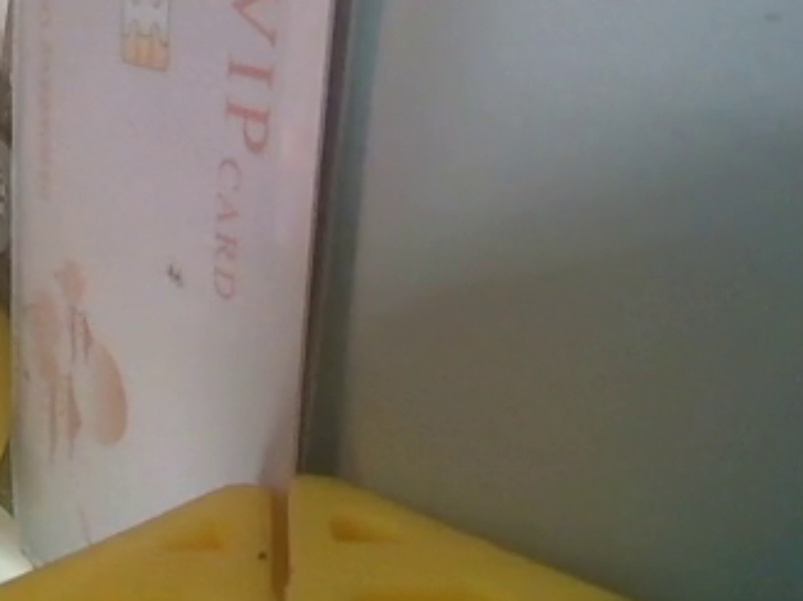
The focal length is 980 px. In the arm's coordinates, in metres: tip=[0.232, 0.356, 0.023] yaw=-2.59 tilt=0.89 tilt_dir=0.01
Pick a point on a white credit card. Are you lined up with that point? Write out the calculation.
White credit card: at (171, 28)
Where the gripper would land, going straight down: (360, 501)
Error right in the picture ≈ -0.012 m
Error up in the picture ≈ 0.050 m
Picture right, in the arm's axes = (cos(yaw), sin(yaw)) = (cos(-2.59), sin(-2.59)) = (-0.852, -0.524)
Picture up, in the arm's axes = (-sin(yaw), cos(yaw)) = (0.524, -0.852)
Move = error right × picture right + error up × picture up = -0.012 × (-0.852, -0.524) + 0.050 × (0.524, -0.852) = (0.036, -0.036) m
Goal = tip + move = (0.232, 0.356) + (0.036, -0.036) = (0.268, 0.320) m
Distance to move = √(0.036² + (-0.036)²) = 0.051 m
Lined up (within 0.02 m)? 0.051 ≥ 0.02, so no
